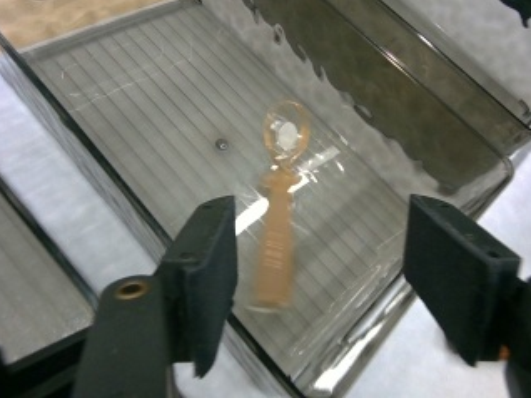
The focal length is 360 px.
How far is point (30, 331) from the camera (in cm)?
16.5
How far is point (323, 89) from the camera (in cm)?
25.2
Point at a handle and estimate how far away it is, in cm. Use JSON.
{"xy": [273, 278], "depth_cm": 19.5}
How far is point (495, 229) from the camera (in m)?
0.261
